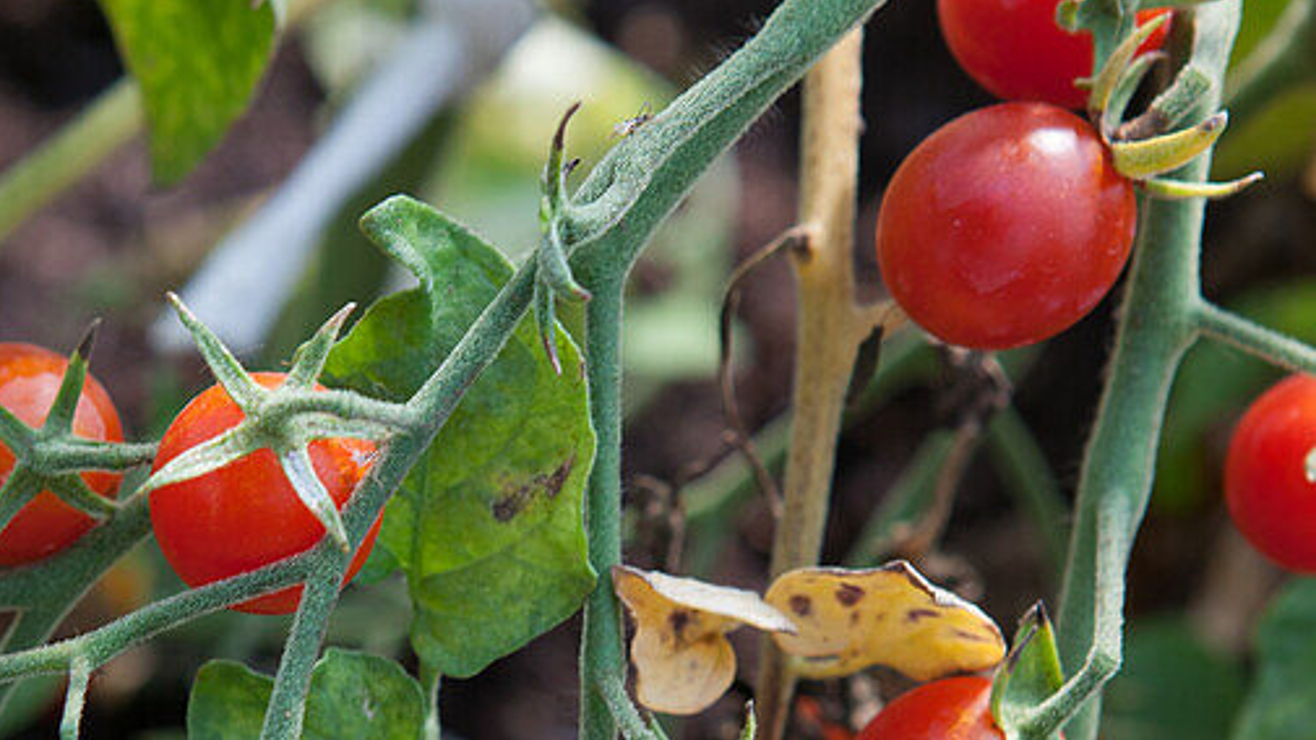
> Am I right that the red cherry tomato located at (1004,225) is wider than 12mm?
Yes
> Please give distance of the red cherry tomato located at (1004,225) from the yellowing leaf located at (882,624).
About 44mm, straight-line.
